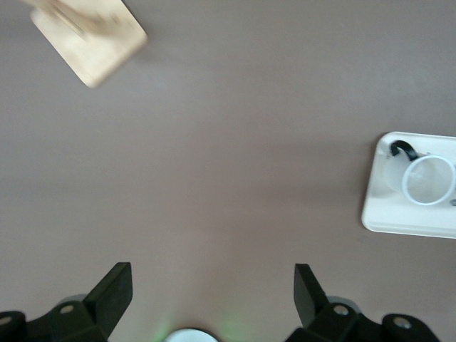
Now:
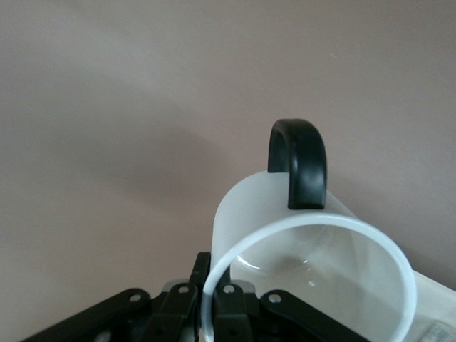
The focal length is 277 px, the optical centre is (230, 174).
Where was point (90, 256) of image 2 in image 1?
[234, 207]
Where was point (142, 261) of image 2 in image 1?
[267, 198]
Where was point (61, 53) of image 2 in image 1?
[177, 91]
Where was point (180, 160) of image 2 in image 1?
[269, 126]
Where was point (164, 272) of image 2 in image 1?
[283, 199]
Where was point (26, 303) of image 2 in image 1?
[204, 252]
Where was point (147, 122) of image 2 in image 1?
[242, 111]
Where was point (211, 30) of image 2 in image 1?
[261, 41]
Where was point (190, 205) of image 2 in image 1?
[285, 151]
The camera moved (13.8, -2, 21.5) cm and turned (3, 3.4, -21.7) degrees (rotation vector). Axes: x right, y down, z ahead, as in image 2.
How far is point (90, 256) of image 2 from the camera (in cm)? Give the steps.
Same point in image 1: (234, 207)
Lens distortion: small
With the camera's turn undone = (234, 207) rotated by (-3, -3.4, 21.7) degrees = (203, 218)
Shift in x = 203 - 90 = 113 px
Pixels from centre = 203 - 230 = -27 px
Depth = (focal length × move right - pixels from centre × move ahead) / shift = (277 × 13.8 - (-27) × 21.5) / 113 = (3822.6 - (-580.5)) / 113 = 4403.1 / 113 = 39.0 cm
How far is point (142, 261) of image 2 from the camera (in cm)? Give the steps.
Same point in image 1: (267, 198)
Lens distortion: small
With the camera's turn undone = (267, 198) rotated by (-3, -3.4, 21.7) degrees = (237, 221)
Shift in x = 237 - 142 = 95 px
Pixels from centre = 237 - 230 = 7 px
Depth = (focal length × move right - pixels from centre × move ahead) / shift = (277 × 13.8 - 7 × 21.5) / 95 = (3822.6 - 150.5) / 95 = 3672.1 / 95 = 38.7 cm
